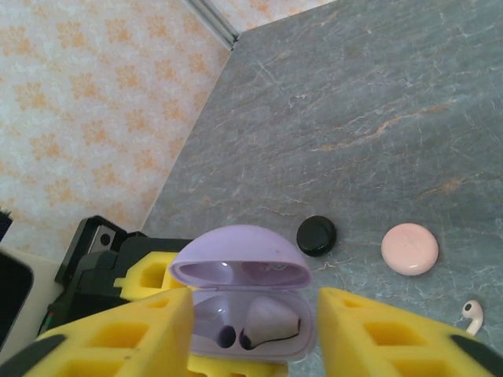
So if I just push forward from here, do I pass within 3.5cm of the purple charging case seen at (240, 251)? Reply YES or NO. YES
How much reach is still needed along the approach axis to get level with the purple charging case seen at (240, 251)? 0.3in more.
